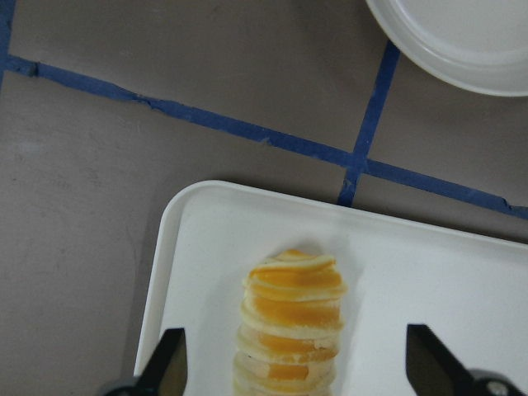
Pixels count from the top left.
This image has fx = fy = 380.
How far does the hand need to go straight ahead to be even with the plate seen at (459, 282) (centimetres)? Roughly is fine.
10 cm
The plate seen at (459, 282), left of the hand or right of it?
right
